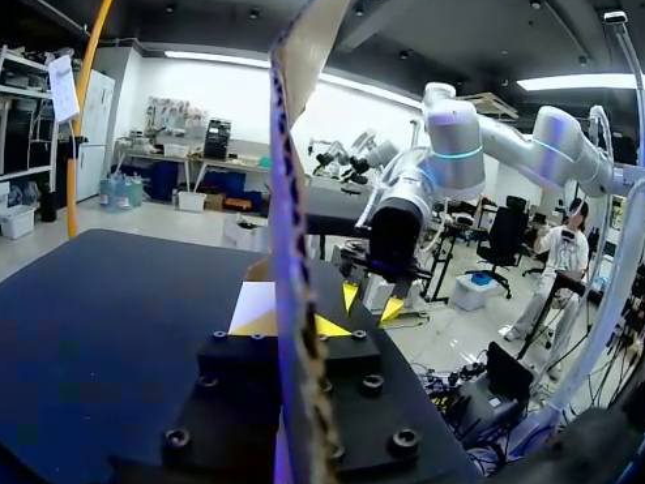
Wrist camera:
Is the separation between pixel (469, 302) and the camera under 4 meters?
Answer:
Yes.
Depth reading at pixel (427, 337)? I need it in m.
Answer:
1.79 meters.
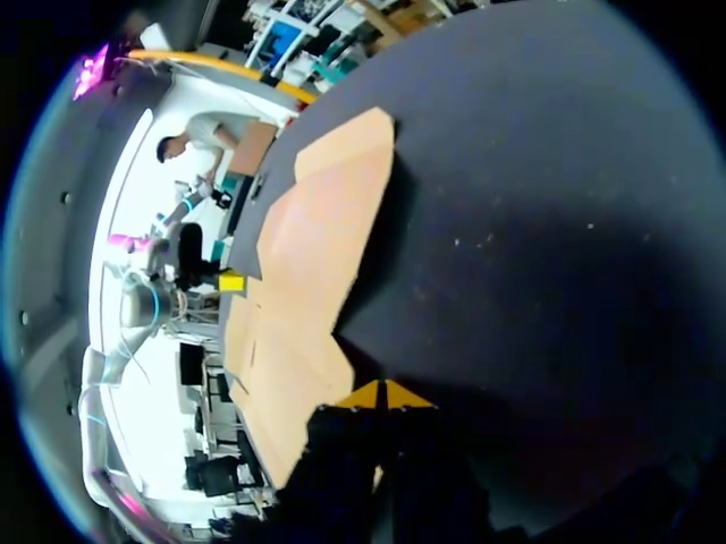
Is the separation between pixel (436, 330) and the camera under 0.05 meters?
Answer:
No.
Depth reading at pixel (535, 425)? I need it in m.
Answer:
0.06 meters.
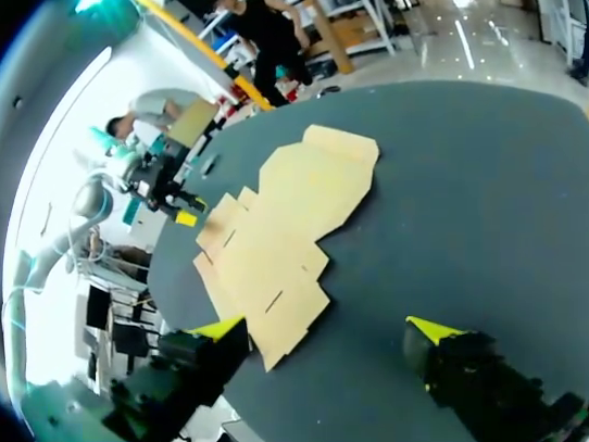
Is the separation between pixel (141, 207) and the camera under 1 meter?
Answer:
No.
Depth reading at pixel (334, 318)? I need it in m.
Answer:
0.26 meters.
